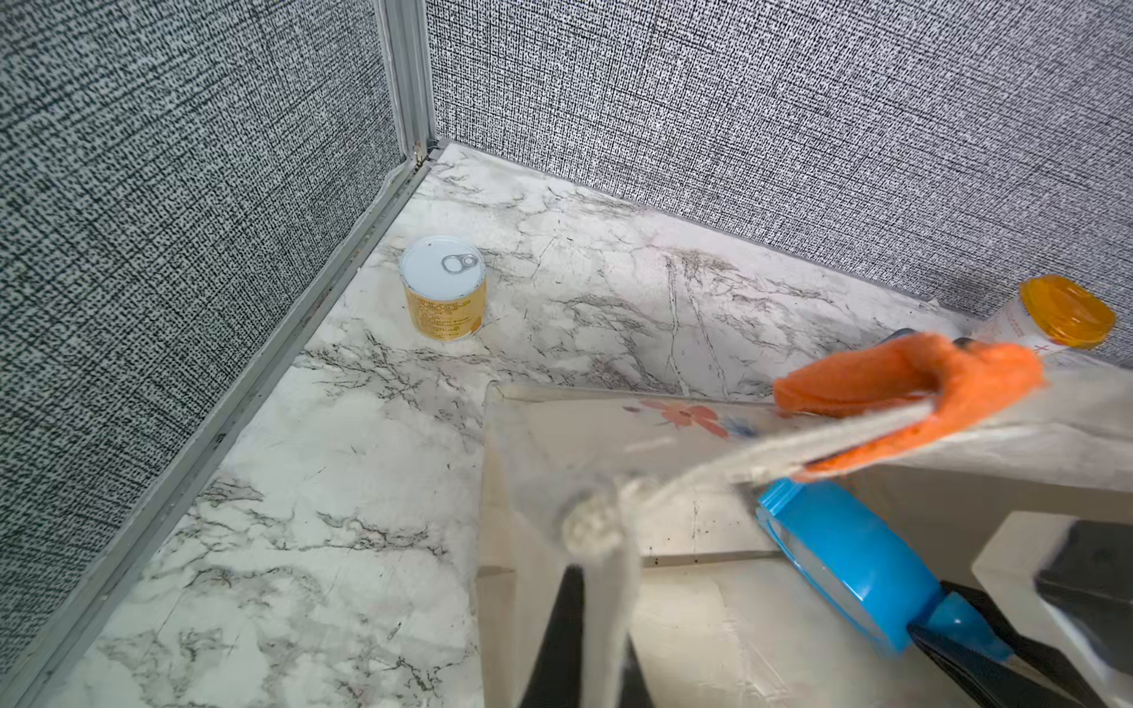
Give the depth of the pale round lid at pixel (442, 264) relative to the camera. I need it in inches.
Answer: 14.3 in
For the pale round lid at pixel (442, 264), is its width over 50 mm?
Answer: Yep
